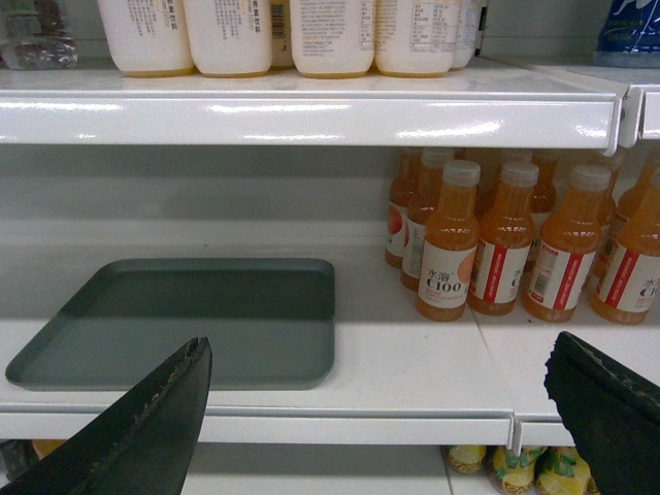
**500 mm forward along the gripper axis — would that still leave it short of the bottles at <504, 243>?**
no

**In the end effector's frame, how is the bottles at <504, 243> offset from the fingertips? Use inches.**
right by 7.1 in, down by 6.4 in, forward by 13.9 in

